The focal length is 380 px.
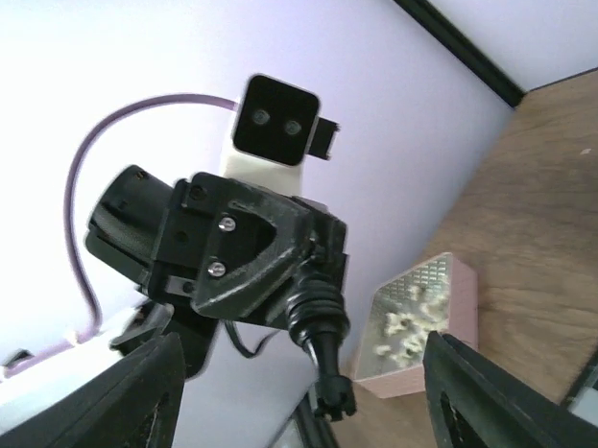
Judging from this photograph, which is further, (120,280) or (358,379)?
(120,280)

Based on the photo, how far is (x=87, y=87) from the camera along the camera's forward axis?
63.2 cm

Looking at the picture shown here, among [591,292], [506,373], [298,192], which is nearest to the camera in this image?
[506,373]

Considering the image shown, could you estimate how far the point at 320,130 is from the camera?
0.215 m

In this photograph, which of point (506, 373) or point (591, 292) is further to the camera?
point (591, 292)

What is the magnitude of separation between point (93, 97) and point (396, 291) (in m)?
0.610

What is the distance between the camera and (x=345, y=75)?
717mm

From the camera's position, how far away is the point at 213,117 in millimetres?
661

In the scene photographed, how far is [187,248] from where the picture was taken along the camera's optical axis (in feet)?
0.624

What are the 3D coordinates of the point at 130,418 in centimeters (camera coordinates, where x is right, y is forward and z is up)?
(-3.2, 6.9, -3.6)

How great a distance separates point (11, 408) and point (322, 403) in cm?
38.0

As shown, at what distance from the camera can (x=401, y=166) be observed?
75.1cm

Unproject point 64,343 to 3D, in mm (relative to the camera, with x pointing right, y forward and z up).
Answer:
(-217, 343, -111)

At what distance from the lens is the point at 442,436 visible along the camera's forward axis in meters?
0.086

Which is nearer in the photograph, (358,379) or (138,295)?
(358,379)

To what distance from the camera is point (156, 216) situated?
0.810 feet

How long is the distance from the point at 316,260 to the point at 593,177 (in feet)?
1.631

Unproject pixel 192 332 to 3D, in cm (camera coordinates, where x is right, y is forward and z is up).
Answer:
(-7.7, 27.2, -7.9)

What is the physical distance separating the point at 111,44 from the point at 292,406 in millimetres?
748

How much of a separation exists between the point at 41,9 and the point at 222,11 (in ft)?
0.964

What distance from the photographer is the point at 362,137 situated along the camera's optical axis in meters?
0.732

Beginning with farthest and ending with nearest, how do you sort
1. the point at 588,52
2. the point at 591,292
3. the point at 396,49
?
the point at 396,49
the point at 588,52
the point at 591,292

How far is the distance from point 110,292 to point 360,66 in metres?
0.617
